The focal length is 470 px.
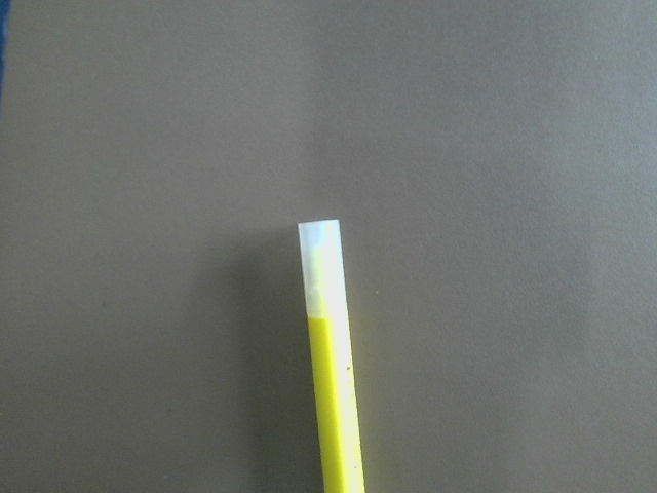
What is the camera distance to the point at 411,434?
0.627 feet

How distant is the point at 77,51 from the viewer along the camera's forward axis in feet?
0.589

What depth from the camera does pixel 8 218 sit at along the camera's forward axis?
18.2 centimetres

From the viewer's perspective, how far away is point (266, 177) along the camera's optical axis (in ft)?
0.606

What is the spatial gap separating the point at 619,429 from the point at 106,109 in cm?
24.2

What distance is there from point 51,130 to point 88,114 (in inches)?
0.61

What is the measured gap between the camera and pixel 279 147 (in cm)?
18.4

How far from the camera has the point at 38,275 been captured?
183 millimetres

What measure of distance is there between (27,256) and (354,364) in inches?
5.27

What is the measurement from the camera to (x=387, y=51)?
0.184m

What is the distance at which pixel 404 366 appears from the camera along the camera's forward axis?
0.190 m

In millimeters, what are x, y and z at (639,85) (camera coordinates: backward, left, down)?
(-188, -123, -63)

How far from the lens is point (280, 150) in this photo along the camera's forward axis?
0.184 m

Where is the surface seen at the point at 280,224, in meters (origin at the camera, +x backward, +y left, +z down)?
(-0.186, 0.019, -0.008)

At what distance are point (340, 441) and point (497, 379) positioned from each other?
68 millimetres

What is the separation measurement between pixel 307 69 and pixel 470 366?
0.134 meters

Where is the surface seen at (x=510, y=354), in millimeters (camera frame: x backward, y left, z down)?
(-191, -73, 44)

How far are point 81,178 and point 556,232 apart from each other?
0.614ft
